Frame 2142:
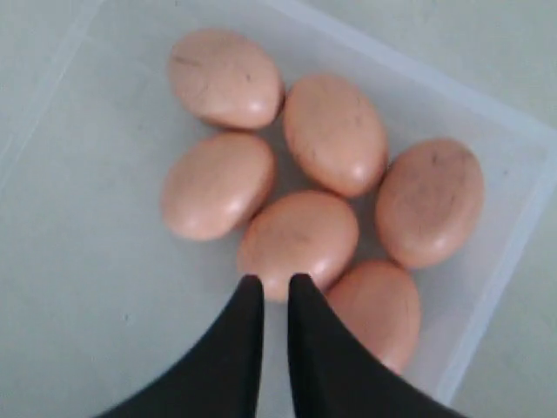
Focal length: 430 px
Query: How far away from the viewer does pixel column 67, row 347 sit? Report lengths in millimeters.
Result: 222 millimeters
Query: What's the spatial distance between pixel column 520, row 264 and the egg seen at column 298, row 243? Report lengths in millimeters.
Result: 117 millimeters
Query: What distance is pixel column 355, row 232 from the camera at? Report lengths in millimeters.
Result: 179 millimeters
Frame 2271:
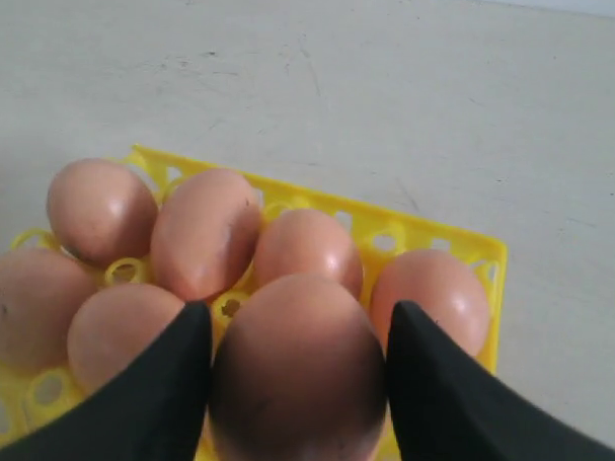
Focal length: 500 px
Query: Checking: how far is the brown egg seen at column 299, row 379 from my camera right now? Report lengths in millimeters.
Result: 101 millimeters
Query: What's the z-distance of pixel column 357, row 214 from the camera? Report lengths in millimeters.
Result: 249 millimeters
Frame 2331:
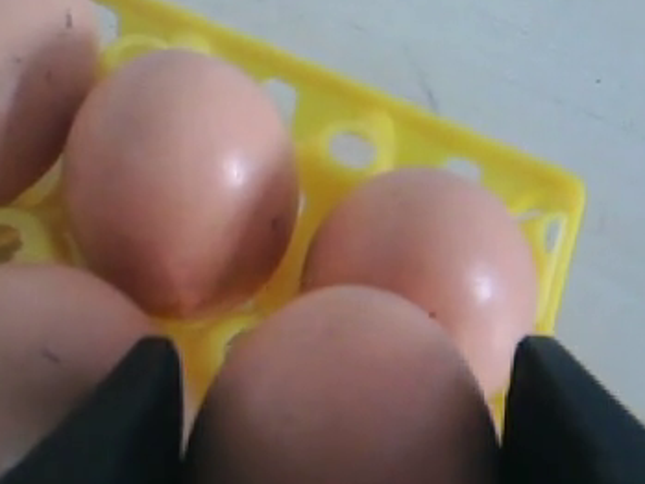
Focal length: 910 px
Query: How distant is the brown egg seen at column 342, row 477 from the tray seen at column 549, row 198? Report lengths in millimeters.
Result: 127 millimeters
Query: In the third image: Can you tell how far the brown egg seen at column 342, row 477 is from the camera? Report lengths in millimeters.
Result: 103 millimeters
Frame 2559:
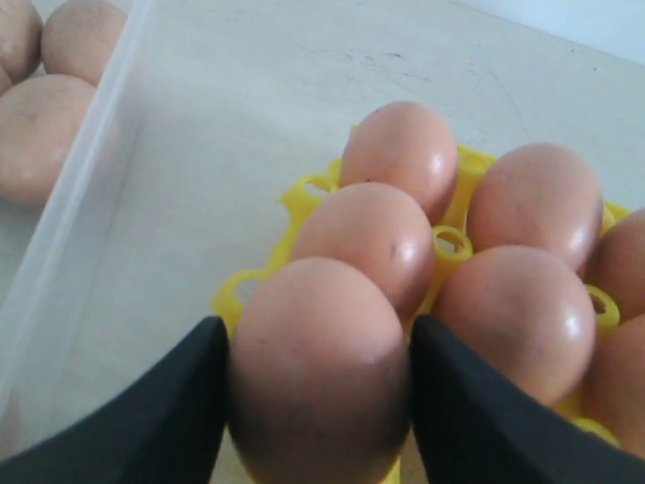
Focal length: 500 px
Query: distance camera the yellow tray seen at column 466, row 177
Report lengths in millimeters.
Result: 160 millimeters
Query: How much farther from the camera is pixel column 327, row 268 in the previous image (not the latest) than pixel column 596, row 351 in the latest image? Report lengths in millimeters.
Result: 40 millimeters
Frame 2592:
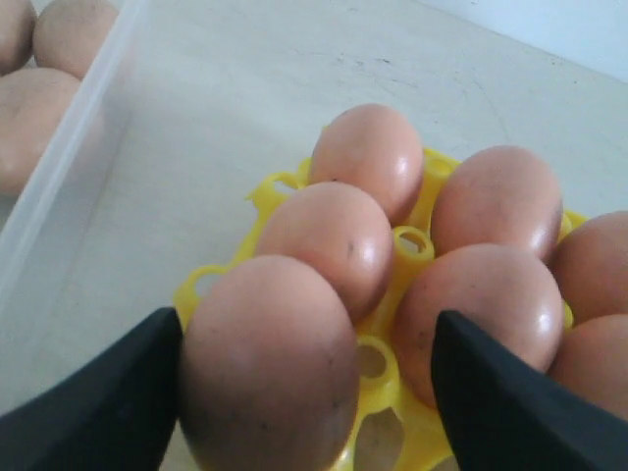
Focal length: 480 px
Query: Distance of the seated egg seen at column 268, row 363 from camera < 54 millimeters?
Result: no
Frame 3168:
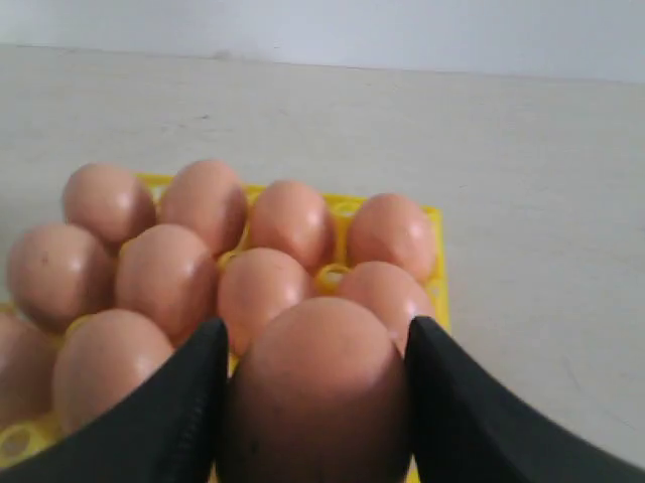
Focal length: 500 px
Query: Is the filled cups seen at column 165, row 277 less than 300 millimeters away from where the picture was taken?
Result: yes
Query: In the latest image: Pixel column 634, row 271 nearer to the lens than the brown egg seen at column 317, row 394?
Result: no
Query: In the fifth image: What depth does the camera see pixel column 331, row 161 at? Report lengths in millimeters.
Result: 147 millimeters
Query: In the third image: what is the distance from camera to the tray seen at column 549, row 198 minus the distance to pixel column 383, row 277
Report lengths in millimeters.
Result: 60 millimeters
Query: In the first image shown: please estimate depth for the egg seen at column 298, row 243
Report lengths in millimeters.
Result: 175 millimeters
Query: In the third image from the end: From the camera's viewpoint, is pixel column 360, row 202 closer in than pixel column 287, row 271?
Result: no
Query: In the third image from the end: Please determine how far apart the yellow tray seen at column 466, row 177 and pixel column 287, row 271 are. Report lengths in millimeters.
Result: 83 millimeters
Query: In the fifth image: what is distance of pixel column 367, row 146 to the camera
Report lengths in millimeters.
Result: 144 millimeters
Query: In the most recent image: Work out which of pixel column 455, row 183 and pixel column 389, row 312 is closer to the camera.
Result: pixel column 389, row 312
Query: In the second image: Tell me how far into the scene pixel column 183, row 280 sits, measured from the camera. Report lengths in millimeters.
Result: 192 millimeters
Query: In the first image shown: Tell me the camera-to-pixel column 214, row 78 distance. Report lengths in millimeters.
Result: 187 millimeters
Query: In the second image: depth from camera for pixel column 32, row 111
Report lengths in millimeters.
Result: 332 millimeters
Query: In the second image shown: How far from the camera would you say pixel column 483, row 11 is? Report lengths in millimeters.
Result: 386 millimeters
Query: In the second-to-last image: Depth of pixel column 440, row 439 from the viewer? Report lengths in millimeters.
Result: 118 millimeters
